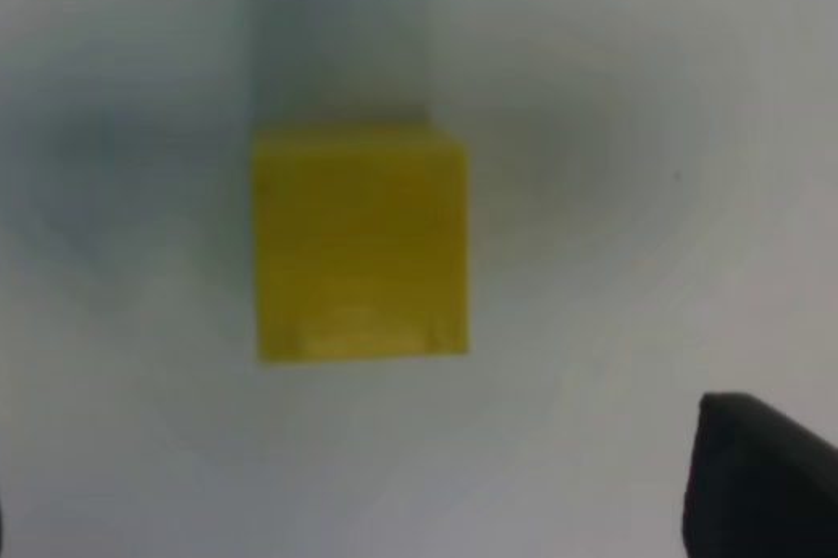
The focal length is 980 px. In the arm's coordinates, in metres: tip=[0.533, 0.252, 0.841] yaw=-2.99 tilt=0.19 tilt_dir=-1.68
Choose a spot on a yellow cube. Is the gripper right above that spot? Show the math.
Yellow cube: at (359, 207)
Spot straight below the gripper: (332, 287)
Gap right in the image ≈ 0.005 m
Gap up in the image ≈ 0.015 m
Image right, in the arm's axes = (cos(yaw), sin(yaw)) = (cos(-2.99), sin(-2.99)) = (-0.989, -0.151)
Image up, in the arm's axes = (-sin(yaw), cos(yaw)) = (0.151, -0.989)
Move = gap right · image right + gap up · image up = 0.005 · (-0.989, -0.151) + 0.015 · (0.151, -0.989) = (-0.003, -0.016) m
Target = tip + move = (0.533, 0.252) + (-0.003, -0.016) = (0.530, 0.236) m
Distance to move = √((-0.003)² + (-0.016)²) = 0.016 m
Lined up (within 0.02 m)? 0.016 < 0.02, so yes
